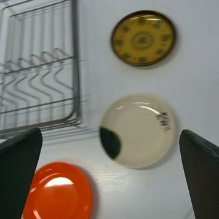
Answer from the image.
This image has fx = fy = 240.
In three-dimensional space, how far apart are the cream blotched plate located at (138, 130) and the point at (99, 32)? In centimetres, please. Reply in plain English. The vector from the cream blotched plate located at (138, 130) to the point at (99, 32) has a length of 27.7 centimetres.
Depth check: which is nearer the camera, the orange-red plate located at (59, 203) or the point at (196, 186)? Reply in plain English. Of the two, the orange-red plate located at (59, 203) and the point at (196, 186), the one nearest the camera is the point at (196, 186).
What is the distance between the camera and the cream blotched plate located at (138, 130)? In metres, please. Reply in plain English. The cream blotched plate located at (138, 130) appears at a camera distance of 0.495 metres.
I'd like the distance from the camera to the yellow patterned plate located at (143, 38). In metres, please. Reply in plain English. The range from the camera to the yellow patterned plate located at (143, 38) is 0.558 metres.
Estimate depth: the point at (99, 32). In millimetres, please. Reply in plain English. The distance between the lens and the point at (99, 32) is 607 millimetres.
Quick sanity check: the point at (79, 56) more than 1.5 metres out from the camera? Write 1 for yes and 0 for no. 0
